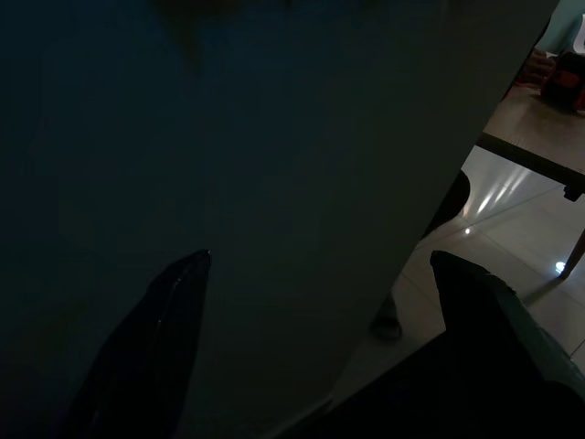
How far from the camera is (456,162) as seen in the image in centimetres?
42.7

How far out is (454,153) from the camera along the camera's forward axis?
0.41 metres

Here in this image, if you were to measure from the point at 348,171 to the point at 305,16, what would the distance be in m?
0.14

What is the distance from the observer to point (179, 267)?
0.303ft

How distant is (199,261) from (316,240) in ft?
0.87

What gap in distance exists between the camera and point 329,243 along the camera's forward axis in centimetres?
37.8

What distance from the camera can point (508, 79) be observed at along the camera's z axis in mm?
371

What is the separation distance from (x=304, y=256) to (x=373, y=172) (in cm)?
10.5

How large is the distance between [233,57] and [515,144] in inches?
17.26

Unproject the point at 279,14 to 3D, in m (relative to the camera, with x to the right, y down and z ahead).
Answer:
(-0.007, -0.110, 0.193)

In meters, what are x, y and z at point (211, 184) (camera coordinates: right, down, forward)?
(-0.054, -0.024, 0.241)

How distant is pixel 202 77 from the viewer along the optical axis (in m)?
0.19

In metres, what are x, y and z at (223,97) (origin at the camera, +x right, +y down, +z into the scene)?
(-0.039, -0.070, 0.205)

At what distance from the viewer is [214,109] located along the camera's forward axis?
0.678ft

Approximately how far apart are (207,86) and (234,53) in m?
0.02

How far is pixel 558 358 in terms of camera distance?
0.215 ft

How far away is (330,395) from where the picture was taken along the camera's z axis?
2.587ft
